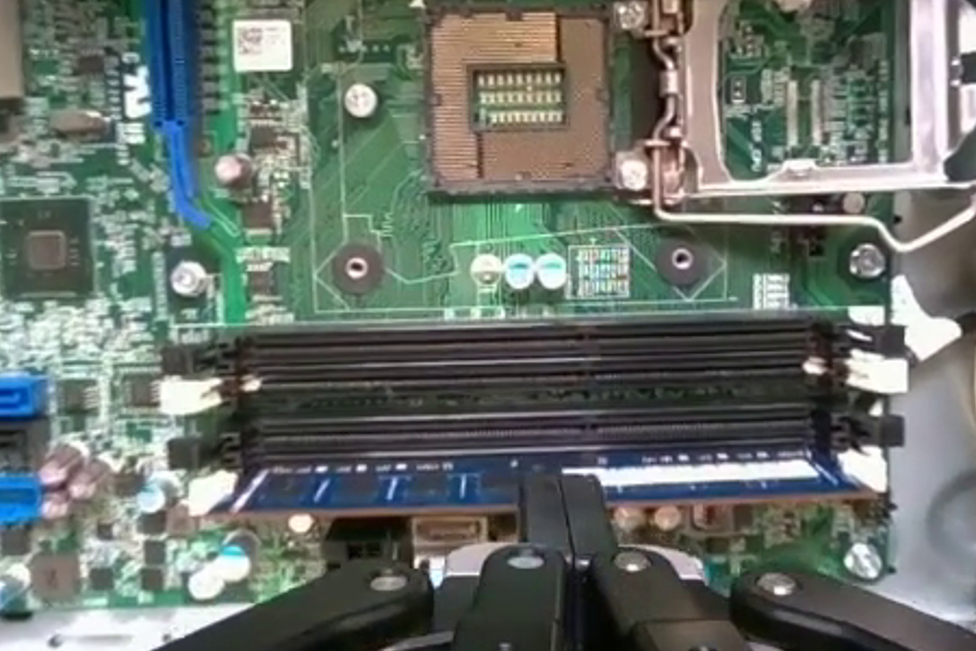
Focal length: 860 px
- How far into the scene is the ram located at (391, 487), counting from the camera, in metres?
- about 0.185 m
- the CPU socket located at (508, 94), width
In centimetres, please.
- about 3.9 cm
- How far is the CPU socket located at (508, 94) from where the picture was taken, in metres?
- about 0.194 m
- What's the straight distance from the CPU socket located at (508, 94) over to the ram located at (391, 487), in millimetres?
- about 91 mm
